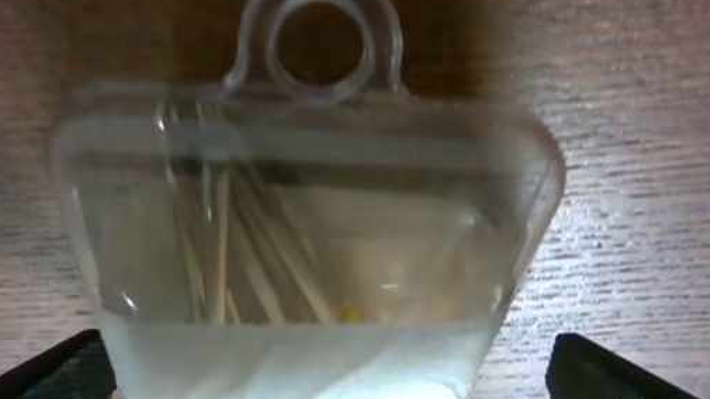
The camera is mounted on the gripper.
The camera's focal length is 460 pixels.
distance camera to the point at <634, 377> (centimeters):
7
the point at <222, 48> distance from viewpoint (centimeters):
8
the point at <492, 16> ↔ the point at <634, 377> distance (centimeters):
6
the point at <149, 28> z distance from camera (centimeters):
8
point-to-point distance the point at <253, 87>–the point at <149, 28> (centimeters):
2
